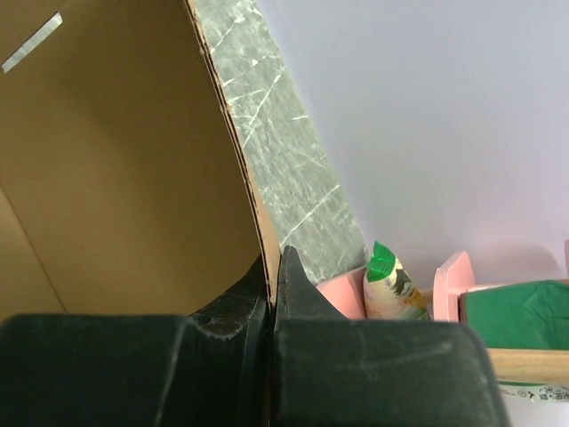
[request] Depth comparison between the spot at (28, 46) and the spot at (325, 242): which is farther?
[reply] The spot at (325, 242)
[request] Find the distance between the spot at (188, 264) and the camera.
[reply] Around 16.2 centimetres
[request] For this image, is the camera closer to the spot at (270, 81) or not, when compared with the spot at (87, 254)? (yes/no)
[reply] No
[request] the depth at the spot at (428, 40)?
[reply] Around 50.7 centimetres
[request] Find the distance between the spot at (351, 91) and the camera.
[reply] Around 59.1 centimetres
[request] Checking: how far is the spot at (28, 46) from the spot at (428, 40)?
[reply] Around 50.0 centimetres
